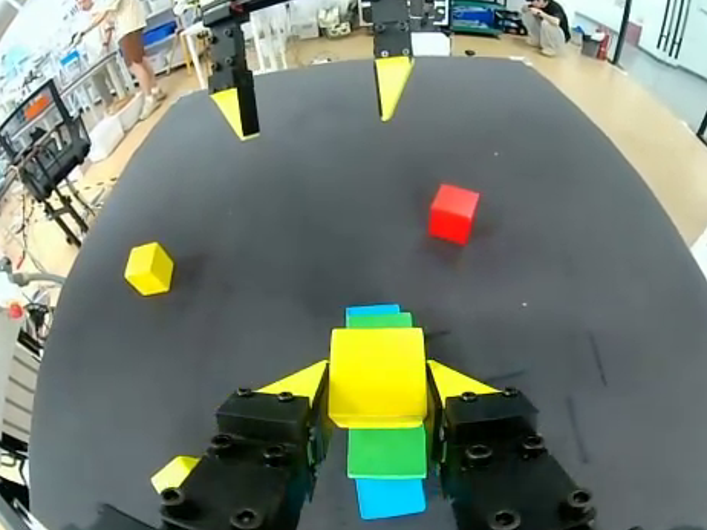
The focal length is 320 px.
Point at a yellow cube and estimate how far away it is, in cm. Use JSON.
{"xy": [150, 265], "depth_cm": 20.1}
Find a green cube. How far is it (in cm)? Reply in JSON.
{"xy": [381, 454], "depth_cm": 10.6}
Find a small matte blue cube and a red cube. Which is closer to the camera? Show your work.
Small matte blue cube: pixel (384, 497), depth ~ 11.5 cm
Red cube: pixel (456, 204), depth ~ 22.9 cm
Depths: 11.5 < 22.9
Closer to the camera: small matte blue cube
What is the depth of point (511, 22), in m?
3.213
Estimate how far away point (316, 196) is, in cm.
28.0
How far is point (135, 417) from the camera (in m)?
0.154
